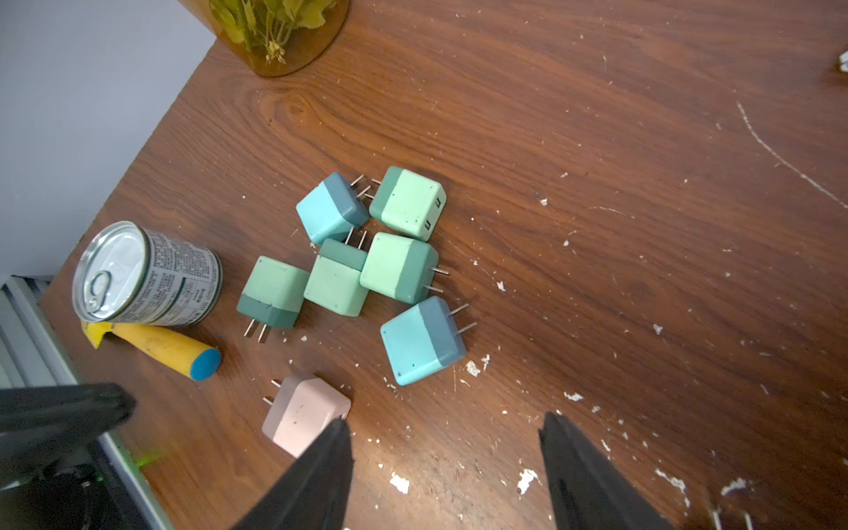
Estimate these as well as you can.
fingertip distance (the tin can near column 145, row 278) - 26.7 centimetres
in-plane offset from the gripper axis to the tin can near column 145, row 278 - 22.8 centimetres to the left and 2.2 centimetres down
